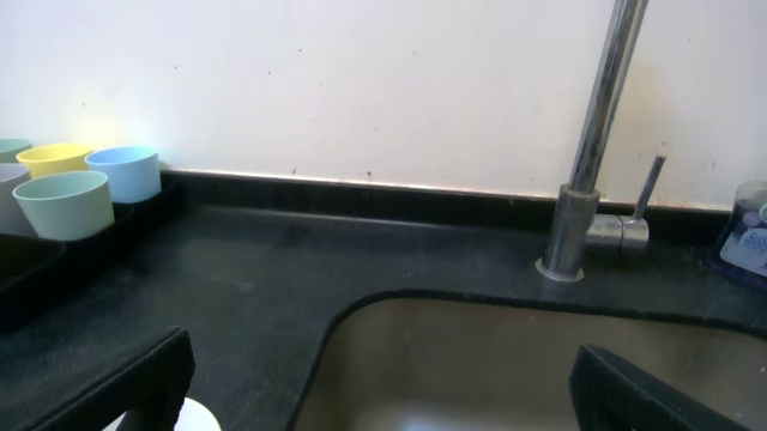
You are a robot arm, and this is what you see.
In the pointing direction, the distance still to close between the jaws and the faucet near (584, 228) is 0.249 m.
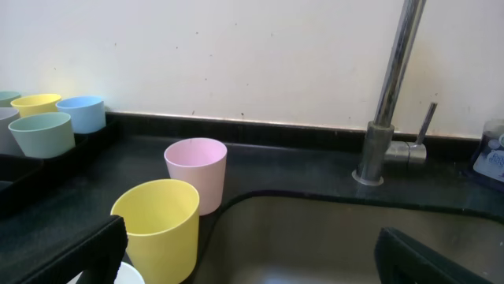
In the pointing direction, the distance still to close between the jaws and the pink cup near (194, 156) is 0.221 m.
